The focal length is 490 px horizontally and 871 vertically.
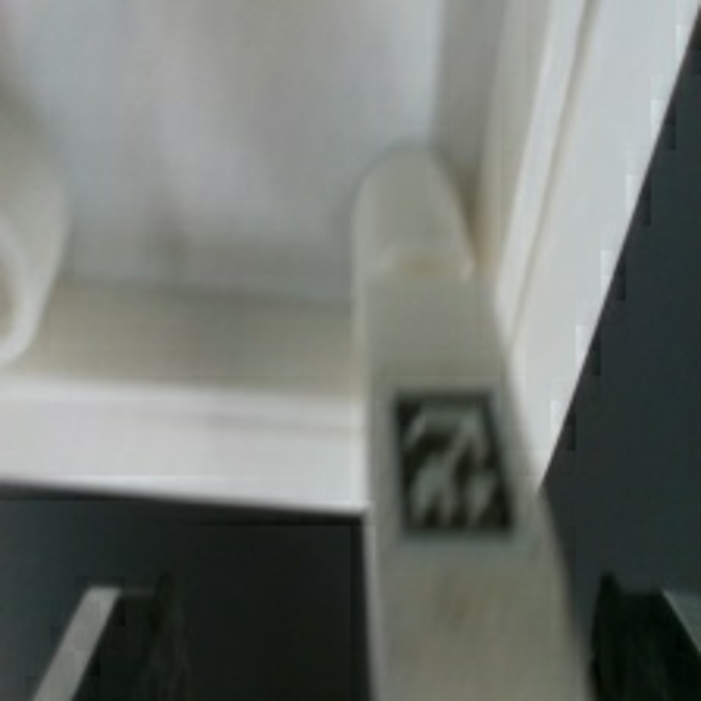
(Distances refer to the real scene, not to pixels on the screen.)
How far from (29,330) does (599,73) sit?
0.469 ft

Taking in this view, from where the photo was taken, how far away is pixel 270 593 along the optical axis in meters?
0.233

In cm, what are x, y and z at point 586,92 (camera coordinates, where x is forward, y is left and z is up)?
(10.7, -5.0, 3.1)

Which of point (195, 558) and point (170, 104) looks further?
point (195, 558)

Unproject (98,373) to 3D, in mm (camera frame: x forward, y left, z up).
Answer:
(139, 72, -5)

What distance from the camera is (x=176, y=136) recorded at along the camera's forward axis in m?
0.137

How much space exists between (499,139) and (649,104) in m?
0.033

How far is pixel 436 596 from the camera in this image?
85mm

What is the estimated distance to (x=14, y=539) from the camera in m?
0.211

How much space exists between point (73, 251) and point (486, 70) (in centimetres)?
12.4

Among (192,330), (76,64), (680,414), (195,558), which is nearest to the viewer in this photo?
(76,64)

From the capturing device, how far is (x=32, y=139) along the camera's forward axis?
131 mm

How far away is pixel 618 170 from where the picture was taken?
0.376 ft

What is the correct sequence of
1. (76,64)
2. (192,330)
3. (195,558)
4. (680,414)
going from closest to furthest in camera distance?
(76,64) < (192,330) < (680,414) < (195,558)

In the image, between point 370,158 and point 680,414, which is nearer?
point 370,158

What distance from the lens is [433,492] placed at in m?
0.093

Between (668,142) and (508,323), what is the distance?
0.060 metres

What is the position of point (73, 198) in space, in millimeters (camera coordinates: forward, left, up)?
(143, 81, 24)

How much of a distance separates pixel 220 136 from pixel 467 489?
0.087 metres

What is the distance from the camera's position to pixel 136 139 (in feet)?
0.449

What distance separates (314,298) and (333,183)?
2.5cm

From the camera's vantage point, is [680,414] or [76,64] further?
[680,414]

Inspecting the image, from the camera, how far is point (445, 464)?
0.096 meters
